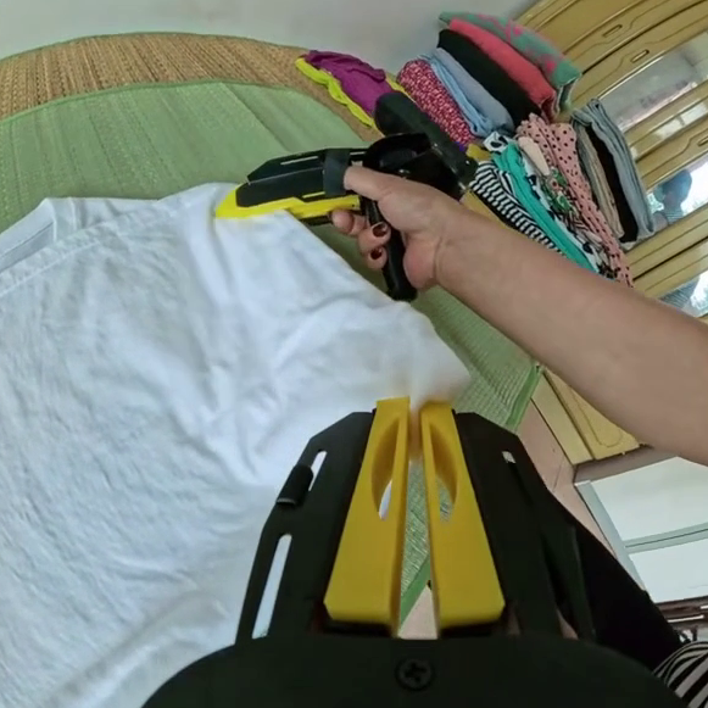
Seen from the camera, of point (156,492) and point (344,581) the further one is point (156,492).
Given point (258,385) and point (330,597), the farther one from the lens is point (258,385).
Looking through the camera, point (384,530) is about seven centimetres away.
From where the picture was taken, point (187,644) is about thirteen centimetres away.
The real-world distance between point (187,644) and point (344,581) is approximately fifteen centimetres.
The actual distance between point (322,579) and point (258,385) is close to eighteen centimetres.
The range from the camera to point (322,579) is six centimetres.
